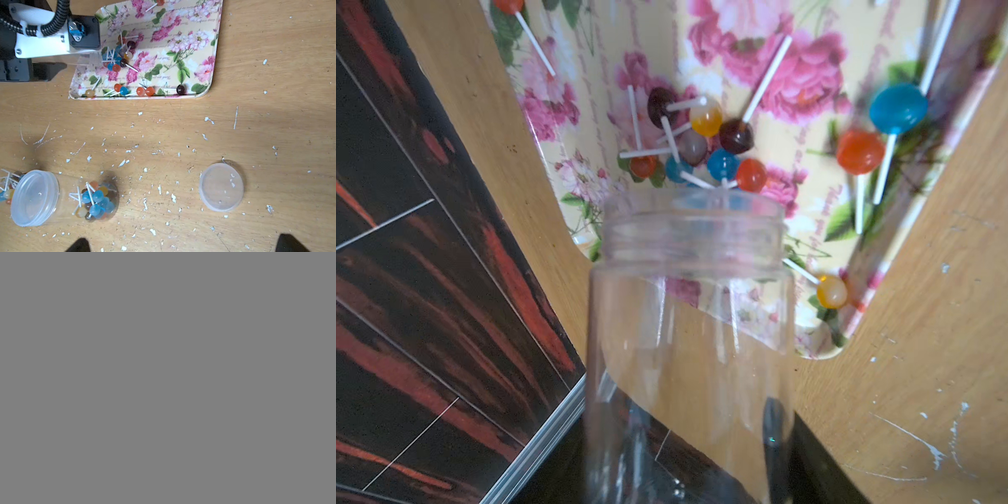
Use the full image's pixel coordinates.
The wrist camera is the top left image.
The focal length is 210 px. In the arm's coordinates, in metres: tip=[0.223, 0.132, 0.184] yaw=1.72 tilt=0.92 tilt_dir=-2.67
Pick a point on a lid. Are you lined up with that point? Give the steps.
Lid: pixel (221, 187)
Where the gripper would land, going straight down: (238, 233)
Offset right in the picture ~ -0.016 m
Offset up in the picture ~ 0.049 m
Picture right, in the arm's axes = (cos(yaw), sin(yaw)) = (cos(1.72), sin(1.72)) = (-0.149, 0.989)
Picture up, in the arm's axes = (-sin(yaw), cos(yaw)) = (-0.989, -0.149)
Move = offset right * picture right + offset up * picture up = -0.016 * (-0.149, 0.989) + 0.049 * (-0.989, -0.149) = (-0.046, -0.023) m
New position = tip + move = (0.223, 0.132) + (-0.046, -0.023) = (0.177, 0.109) m
Length of the move = sqrt((-0.046)**2 + (-0.023)**2) = 0.051 m
Lined up (within 0.02 m)? 0.051 >= 0.02, so no
